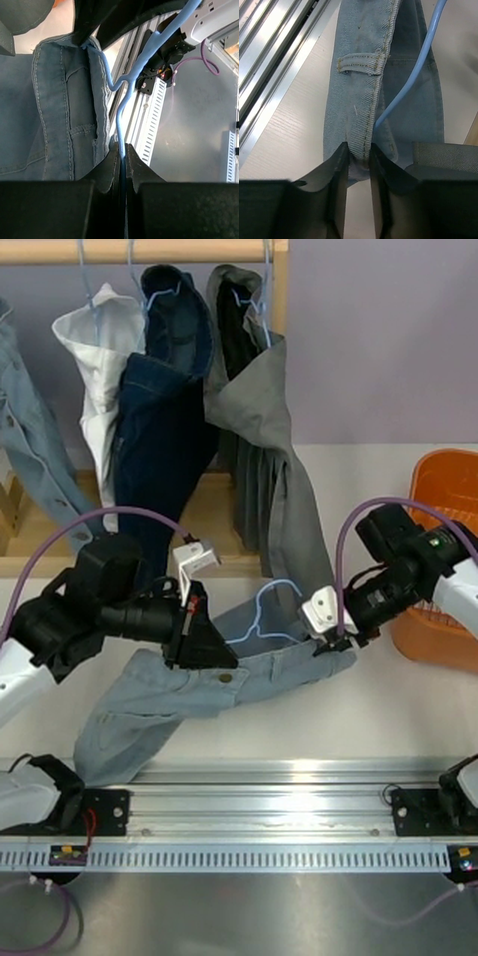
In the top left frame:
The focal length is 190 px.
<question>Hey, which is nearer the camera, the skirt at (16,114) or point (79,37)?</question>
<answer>Point (79,37), by the look of it.</answer>
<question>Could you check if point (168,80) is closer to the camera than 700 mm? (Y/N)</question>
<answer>Y</answer>
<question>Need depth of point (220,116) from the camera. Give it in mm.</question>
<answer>About 691 mm from the camera.</answer>
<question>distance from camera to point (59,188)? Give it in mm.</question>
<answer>Somewhere near 33 mm.</answer>
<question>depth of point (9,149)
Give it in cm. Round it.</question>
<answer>It's roughly 32 cm from the lens.</answer>
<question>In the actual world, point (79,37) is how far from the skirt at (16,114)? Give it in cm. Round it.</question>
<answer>roughly 21 cm</answer>
